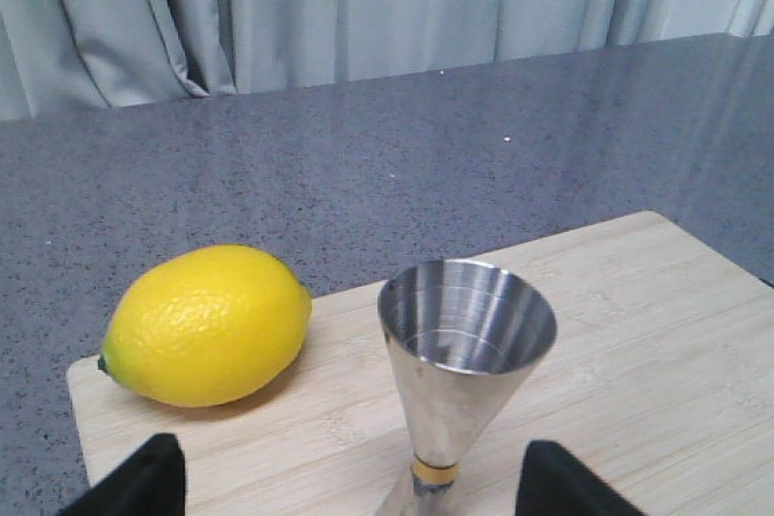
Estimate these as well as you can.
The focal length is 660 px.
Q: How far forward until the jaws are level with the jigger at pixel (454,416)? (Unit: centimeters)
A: 5.4 cm
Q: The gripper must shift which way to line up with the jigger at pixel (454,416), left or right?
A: right
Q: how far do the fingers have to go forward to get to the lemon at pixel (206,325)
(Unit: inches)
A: 5.6 in
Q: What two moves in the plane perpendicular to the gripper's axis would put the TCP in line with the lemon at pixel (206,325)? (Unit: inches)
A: left by 2.2 in, down by 1.2 in
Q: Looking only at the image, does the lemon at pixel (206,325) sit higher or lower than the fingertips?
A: higher
